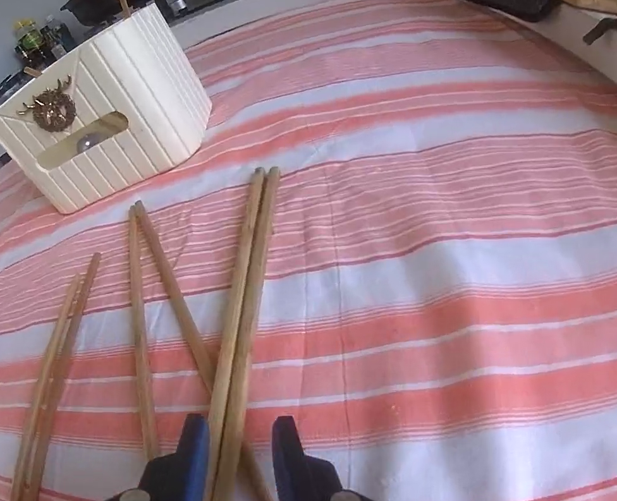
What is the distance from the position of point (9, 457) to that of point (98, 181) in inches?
8.93

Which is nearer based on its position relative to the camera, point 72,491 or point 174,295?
point 72,491

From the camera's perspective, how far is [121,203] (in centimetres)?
27.6

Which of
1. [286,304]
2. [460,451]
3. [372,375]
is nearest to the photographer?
[460,451]

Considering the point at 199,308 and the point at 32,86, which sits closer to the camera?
the point at 199,308

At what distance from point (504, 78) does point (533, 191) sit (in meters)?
0.14

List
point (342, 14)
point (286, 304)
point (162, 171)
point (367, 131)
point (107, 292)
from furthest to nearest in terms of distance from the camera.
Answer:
1. point (342, 14)
2. point (162, 171)
3. point (367, 131)
4. point (107, 292)
5. point (286, 304)

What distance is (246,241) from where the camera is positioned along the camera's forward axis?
0.20 meters

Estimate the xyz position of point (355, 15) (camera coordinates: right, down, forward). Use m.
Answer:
(0.078, -0.325, 0.462)

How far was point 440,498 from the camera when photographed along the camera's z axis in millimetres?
99

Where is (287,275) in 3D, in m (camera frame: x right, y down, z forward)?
(-0.010, 0.012, 0.181)

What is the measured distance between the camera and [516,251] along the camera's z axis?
0.15m

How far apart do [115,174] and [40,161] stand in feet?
0.23

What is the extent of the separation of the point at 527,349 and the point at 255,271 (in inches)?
4.97

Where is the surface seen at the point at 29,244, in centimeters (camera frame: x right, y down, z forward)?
(-26.0, -1.6, 30.0)

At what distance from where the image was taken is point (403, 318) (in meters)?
0.15

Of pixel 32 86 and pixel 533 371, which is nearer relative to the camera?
pixel 533 371

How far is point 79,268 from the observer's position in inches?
9.34

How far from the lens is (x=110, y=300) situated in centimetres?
20.5

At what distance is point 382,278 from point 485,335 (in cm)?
5.1

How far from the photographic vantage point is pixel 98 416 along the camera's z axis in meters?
0.15

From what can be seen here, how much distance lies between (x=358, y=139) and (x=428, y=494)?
20.3cm

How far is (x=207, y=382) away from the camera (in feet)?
0.49
